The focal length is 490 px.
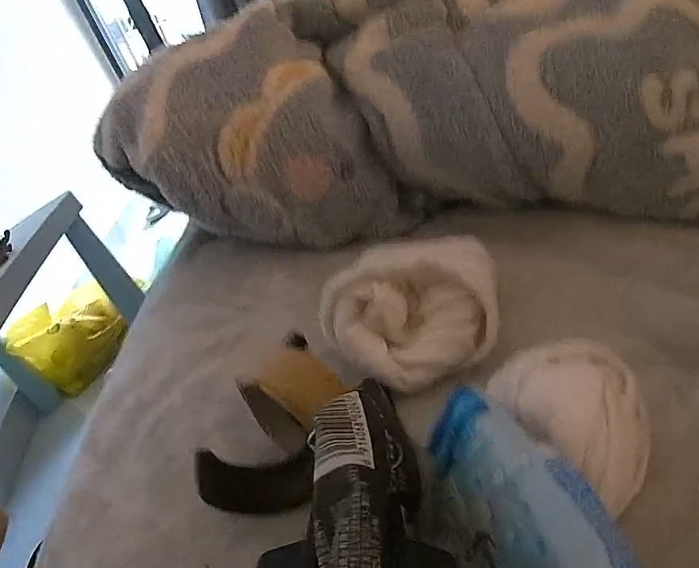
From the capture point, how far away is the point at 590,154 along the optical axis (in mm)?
217

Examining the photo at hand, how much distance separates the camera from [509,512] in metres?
0.091

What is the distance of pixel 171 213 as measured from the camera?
71.17 inches

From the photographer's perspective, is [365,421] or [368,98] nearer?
[365,421]

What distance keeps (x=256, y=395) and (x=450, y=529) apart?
0.272 feet

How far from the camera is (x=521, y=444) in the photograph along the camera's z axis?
0.327ft

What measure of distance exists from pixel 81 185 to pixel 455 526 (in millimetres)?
1912

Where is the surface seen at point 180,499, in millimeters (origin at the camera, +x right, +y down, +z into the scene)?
(-69, 84, 172)

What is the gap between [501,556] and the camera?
9.0 centimetres

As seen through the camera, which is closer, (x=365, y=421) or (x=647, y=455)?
(x=365, y=421)

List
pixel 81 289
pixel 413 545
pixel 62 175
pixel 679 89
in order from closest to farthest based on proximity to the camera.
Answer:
pixel 413 545 < pixel 679 89 < pixel 81 289 < pixel 62 175

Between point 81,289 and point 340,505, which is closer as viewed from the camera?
point 340,505

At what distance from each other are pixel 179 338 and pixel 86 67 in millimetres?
2134

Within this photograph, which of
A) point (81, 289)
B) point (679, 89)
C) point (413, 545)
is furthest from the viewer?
point (81, 289)

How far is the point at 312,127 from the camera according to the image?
249 millimetres

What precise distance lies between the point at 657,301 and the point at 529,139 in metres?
0.098

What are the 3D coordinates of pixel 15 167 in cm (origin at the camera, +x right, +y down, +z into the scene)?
(-107.0, -43.7, 128.3)

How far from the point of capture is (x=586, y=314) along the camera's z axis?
19.8cm

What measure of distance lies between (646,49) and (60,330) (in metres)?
1.257

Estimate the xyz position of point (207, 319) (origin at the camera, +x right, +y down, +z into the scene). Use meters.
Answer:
(-0.082, 0.019, 0.272)

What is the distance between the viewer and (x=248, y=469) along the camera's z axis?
0.160 metres

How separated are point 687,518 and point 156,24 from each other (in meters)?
2.453

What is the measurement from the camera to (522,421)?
0.366 feet
